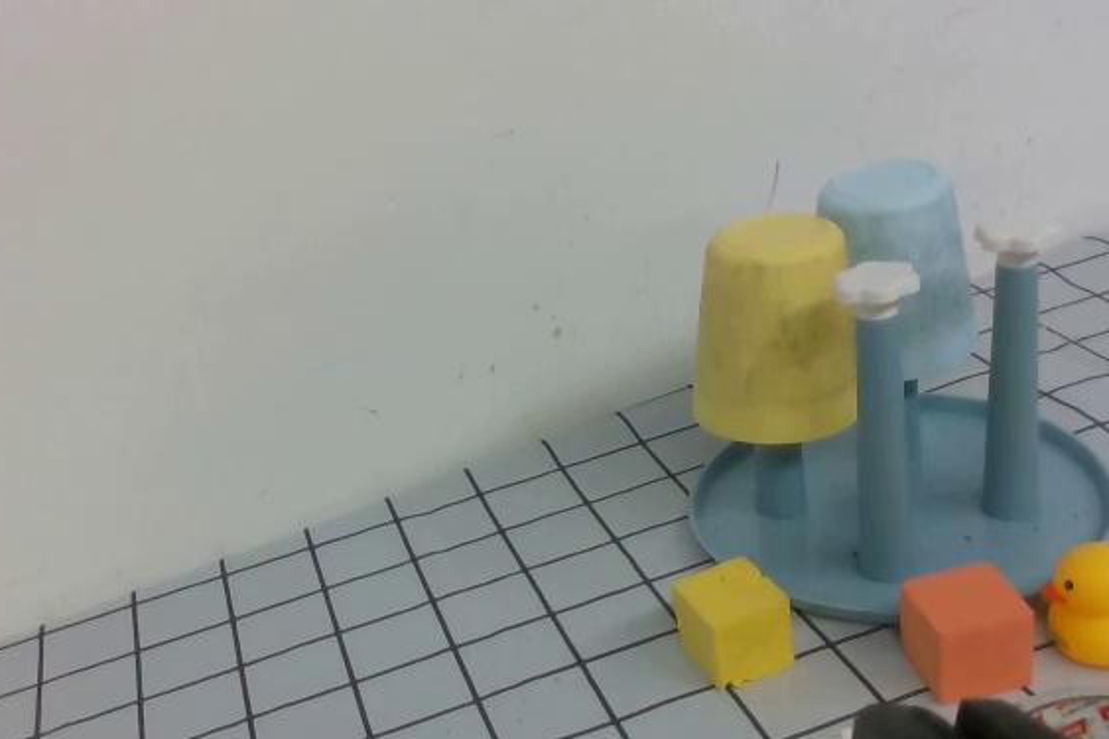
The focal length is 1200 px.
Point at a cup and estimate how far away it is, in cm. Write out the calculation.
Pixel: (903, 227)
Edge pixels: (869, 166), (966, 353)
Size in pixels = √((966 − 869)² + (353 − 166)²) = 211 px
True size ≈ 9.8 cm
Distance from the camera = focal length × true size ÷ size in pixels = 1200 × 9.8 ÷ 211 = 55.7 cm
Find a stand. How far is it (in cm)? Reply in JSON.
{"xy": [1052, 479], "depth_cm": 55.9}
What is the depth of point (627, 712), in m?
0.485
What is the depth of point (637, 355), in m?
0.695
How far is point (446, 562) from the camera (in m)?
0.604
